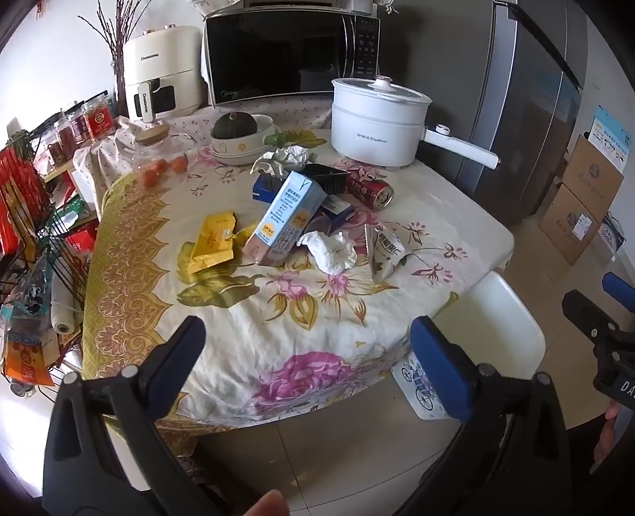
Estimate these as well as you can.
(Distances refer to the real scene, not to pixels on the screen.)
[INFO] Euclidean distance the spot at (246,68) to the spot at (237,112): 12.6 centimeters
[INFO] the spot at (246,68) distance to camera: 45.1 centimeters
[INFO] lens-to-spot at (131,384) distance: 5.5 centimeters
[INFO] the spot at (438,67) camera range: 48.0 centimeters
